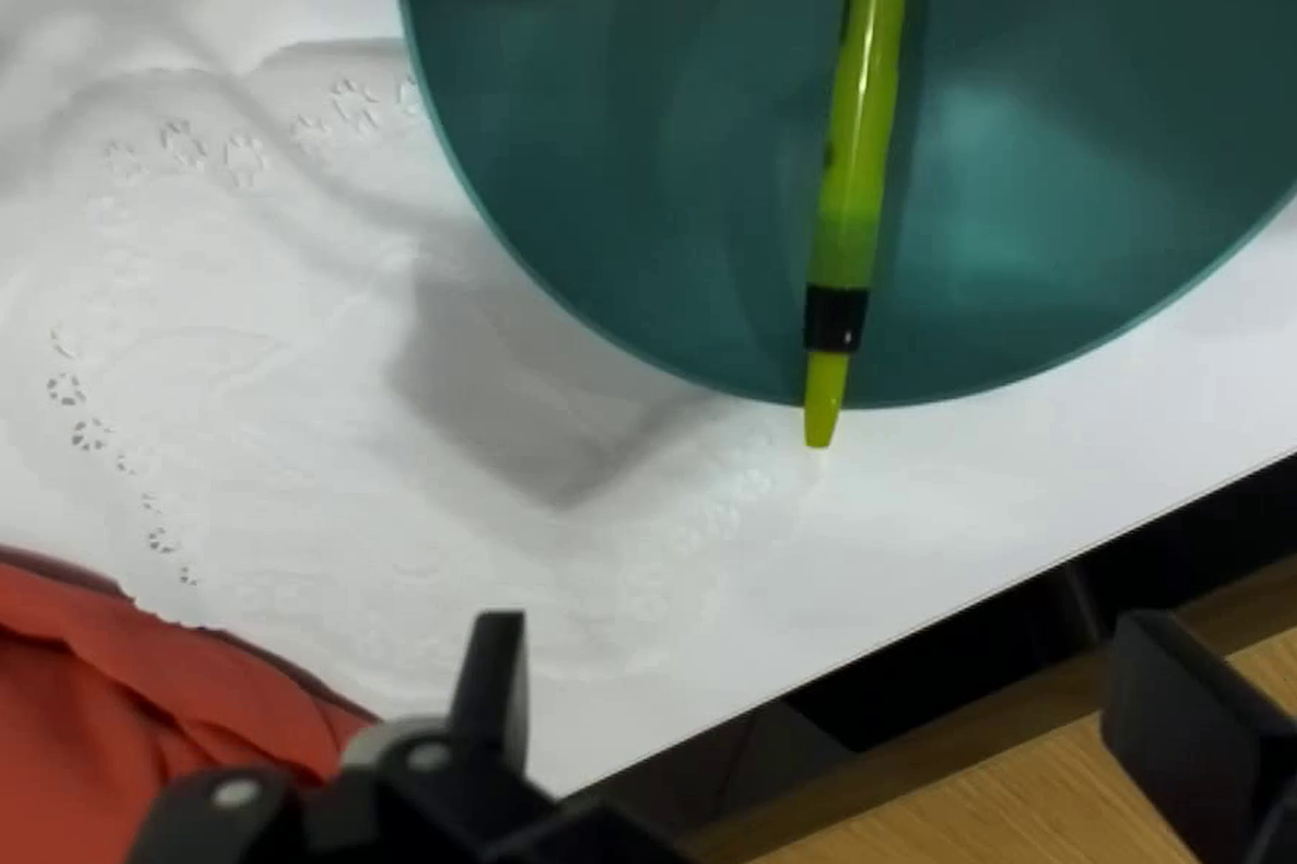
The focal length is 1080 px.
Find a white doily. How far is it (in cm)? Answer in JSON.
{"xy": [371, 456], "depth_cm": 33.6}
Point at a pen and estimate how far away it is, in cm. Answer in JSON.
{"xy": [847, 159], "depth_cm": 22.5}
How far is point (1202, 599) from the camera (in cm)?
42.0
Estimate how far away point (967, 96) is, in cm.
25.5
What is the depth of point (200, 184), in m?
0.28
